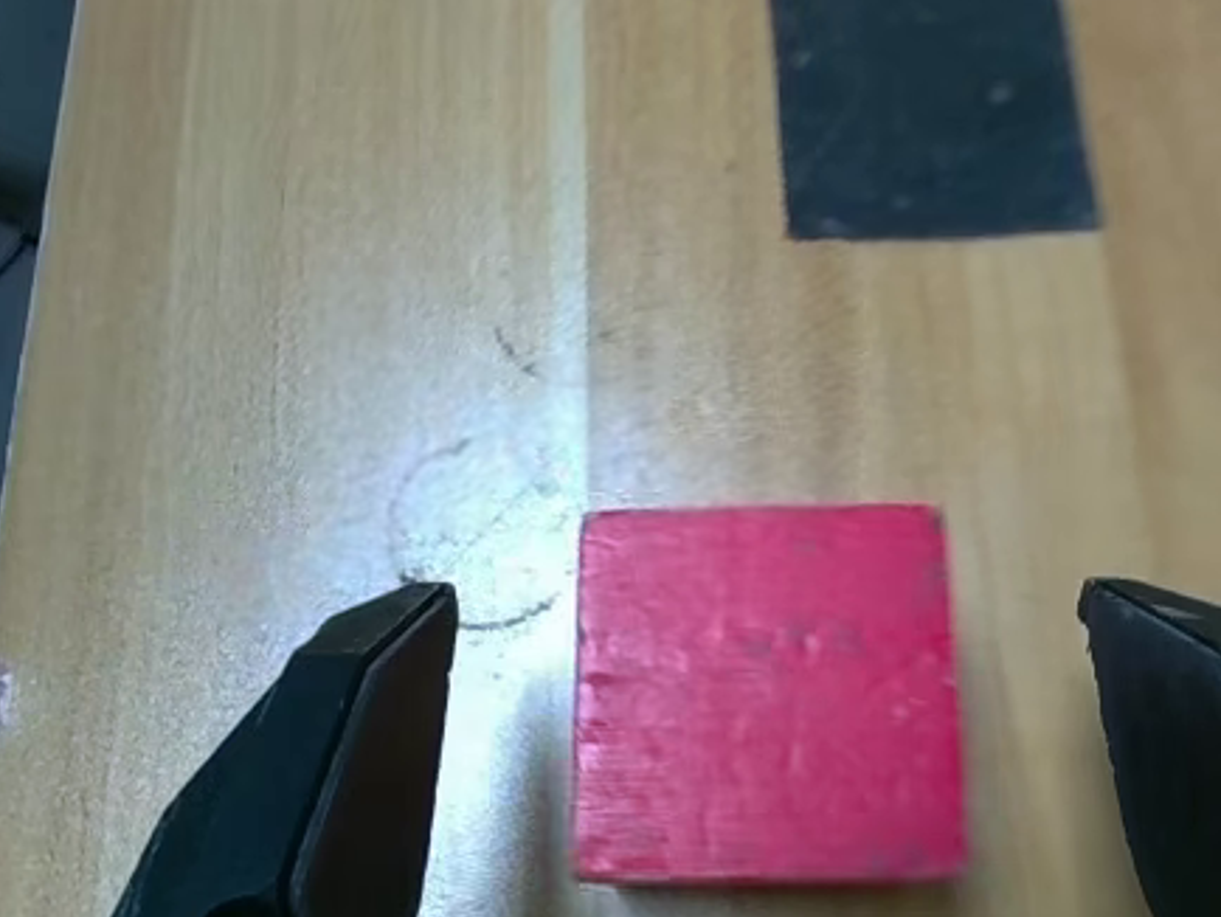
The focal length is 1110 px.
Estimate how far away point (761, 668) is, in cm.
11.5
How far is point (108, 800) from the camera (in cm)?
15.7
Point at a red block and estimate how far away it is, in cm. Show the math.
Location: (766, 670)
Opposite edges: (578, 694), (955, 694)
Size in the image = 955 - 578 = 377 px
True size ≈ 3.9 cm
Depth = focal length × true size / size in the image = 1110 × 3.9 / 377 = 11.5 cm
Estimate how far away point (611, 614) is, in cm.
11.8
